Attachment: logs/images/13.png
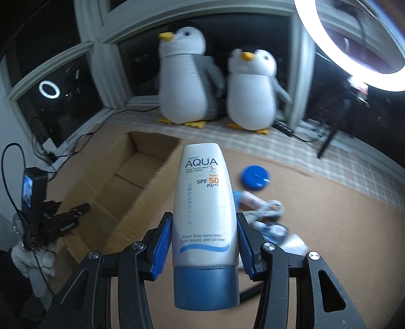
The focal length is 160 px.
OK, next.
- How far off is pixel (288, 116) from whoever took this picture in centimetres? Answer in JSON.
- {"estimate_cm": 36.0}
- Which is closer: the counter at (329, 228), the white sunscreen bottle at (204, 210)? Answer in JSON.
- {"estimate": "white sunscreen bottle"}
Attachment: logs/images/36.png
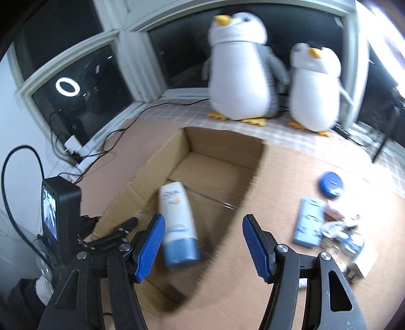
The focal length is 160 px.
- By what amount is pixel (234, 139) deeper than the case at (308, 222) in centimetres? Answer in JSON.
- {"estimate_cm": 6.4}
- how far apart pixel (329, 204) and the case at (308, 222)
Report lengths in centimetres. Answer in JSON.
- {"estimate_cm": 4.3}
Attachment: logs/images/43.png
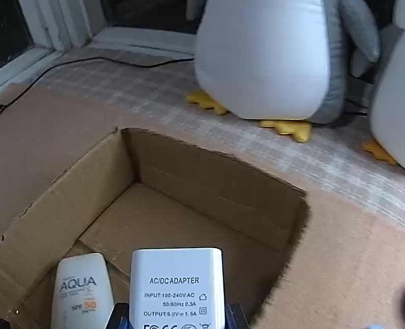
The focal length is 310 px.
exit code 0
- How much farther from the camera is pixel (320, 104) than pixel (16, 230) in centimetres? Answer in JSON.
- {"estimate_cm": 11.9}
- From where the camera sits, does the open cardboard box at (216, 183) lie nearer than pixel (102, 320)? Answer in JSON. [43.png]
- {"estimate": false}
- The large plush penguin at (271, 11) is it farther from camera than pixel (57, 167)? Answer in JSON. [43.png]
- {"estimate": false}
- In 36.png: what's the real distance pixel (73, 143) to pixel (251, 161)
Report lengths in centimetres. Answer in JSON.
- {"estimate_cm": 51.6}
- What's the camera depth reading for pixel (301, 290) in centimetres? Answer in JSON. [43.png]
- {"estimate_cm": 21.0}
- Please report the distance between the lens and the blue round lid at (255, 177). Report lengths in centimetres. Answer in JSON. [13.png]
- {"estimate_cm": 26.5}
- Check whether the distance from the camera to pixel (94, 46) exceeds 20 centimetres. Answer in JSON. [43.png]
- {"estimate": true}
